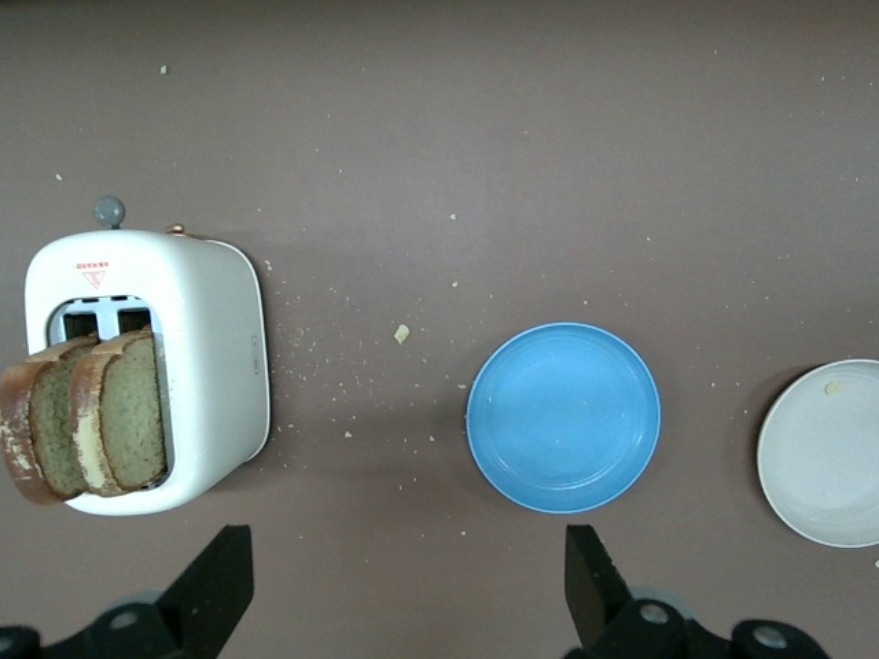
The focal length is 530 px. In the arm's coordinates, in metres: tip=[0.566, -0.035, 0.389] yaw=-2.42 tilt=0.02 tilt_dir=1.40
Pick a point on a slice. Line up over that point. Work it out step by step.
Slice: at (35, 385)
Going straight down, the gripper lands at: (441, 355)
Error right in the image ≈ -0.253 m
Error up in the image ≈ 0.018 m, ignoring height (the point only appears below the landing spot because of the viewpoint)
Image right, in the arm's axes = (cos(yaw), sin(yaw)) = (cos(-2.42), sin(-2.42)) = (-0.751, -0.661)
Image up, in the arm's axes = (-sin(yaw), cos(yaw)) = (0.661, -0.751)
Move = error right × image right + error up × image up = -0.253 × (-0.751, -0.661) + 0.018 × (0.661, -0.751) = (0.202, 0.154) m
Target = tip + move = (0.566, -0.035) + (0.202, 0.154) = (0.768, 0.119) m
Length of the move = √(0.202² + 0.154²) = 0.254 m
Lined up to begin with (within 0.02 m)? 0.254 ≥ 0.02, so no
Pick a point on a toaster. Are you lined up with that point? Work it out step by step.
Toaster: at (114, 280)
Going straight down, the gripper lands at: (441, 355)
Error right in the image ≈ -0.238 m
Error up in the image ≈ 0.084 m
Image right, in the arm's axes = (cos(yaw), sin(yaw)) = (cos(-2.42), sin(-2.42)) = (-0.751, -0.661)
Image up, in the arm's axes = (-sin(yaw), cos(yaw)) = (0.661, -0.751)
Move = error right × image right + error up × image up = -0.238 × (-0.751, -0.661) + 0.084 × (0.661, -0.751) = (0.234, 0.094) m
Target = tip + move = (0.566, -0.035) + (0.234, 0.094) = (0.800, 0.059) m
Length of the move = √(0.234² + 0.094²) = 0.252 m
Lined up (within 0.02 m)? 0.252 ≥ 0.02, so no
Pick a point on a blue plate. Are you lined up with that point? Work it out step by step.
Blue plate: at (563, 408)
Going straight down, the gripper lands at: (441, 355)
Error right in the image ≈ 0.128 m
Error up in the image ≈ -0.058 m
Image right, in the arm's axes = (cos(yaw), sin(yaw)) = (cos(-2.42), sin(-2.42)) = (-0.751, -0.661)
Image up, in the arm's axes = (-sin(yaw), cos(yaw)) = (0.661, -0.751)
Move = error right × image right + error up × image up = 0.128 × (-0.751, -0.661) + (-0.058) × (0.661, -0.751) = (-0.134, -0.041) m
Target = tip + move = (0.566, -0.035) + (-0.134, -0.041) = (0.432, -0.076) m
Length of the move = √((-0.134)² + (-0.041)²) = 0.140 m
Lined up (within 0.02 m)? 0.140 ≥ 0.02, so no
